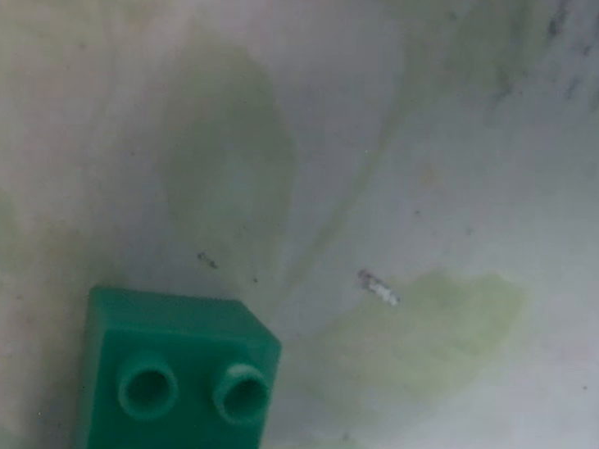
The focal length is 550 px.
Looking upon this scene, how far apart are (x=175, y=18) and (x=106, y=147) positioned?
0.081ft

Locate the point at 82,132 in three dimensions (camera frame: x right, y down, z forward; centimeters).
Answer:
(-3.9, -1.6, 9.4)

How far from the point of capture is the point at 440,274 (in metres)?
0.14

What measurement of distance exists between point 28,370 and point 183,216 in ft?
0.14

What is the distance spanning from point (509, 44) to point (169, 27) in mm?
70

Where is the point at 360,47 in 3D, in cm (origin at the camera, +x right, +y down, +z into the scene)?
(1.0, -3.1, 11.6)

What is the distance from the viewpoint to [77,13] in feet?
0.29

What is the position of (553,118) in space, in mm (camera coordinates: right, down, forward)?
(49, -21, 140)

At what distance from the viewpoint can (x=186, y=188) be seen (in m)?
0.10

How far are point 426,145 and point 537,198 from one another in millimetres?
31

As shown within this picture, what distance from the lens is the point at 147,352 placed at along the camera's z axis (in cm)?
8.4

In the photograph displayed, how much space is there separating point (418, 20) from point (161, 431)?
0.284 feet

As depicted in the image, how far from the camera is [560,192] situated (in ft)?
0.48

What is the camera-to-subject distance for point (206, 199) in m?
0.11

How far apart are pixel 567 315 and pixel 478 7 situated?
0.233 feet

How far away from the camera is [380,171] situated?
124mm

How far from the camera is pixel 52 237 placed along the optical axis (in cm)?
9.5

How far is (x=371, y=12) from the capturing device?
0.12 metres
